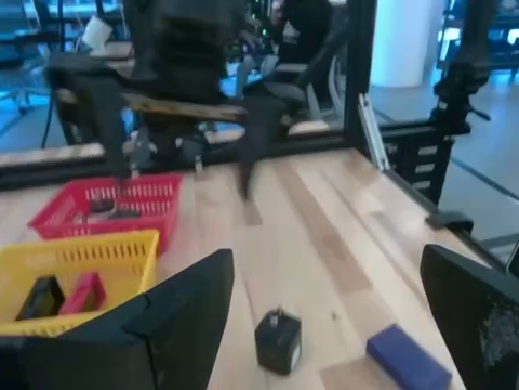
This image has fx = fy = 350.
Suppose the robot is aiming for the black cube at (x=278, y=338) but is positioned above the blue block at (x=406, y=355) by mistake. To fix this, should it move right or left? Left
For a narrow frame that holds only half the photo, right or left, which half should go in so the blue block at (x=406, y=355) is included? Right
